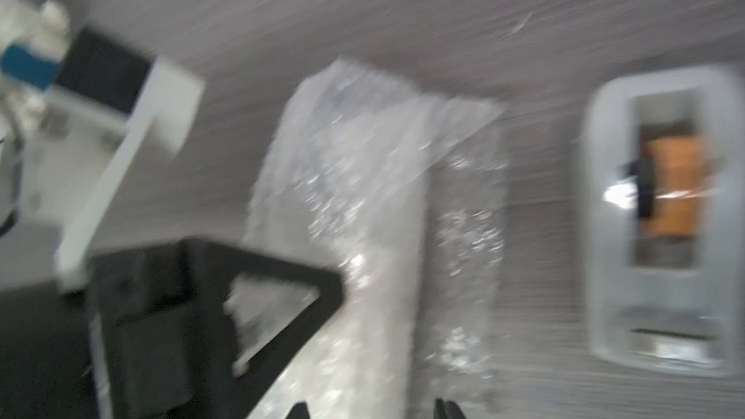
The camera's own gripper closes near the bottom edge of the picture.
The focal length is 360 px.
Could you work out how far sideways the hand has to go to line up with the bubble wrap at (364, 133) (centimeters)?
1.1 cm left
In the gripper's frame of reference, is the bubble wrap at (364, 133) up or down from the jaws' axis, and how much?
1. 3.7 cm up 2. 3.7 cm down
1
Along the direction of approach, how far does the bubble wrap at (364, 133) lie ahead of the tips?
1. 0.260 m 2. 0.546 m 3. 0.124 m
3
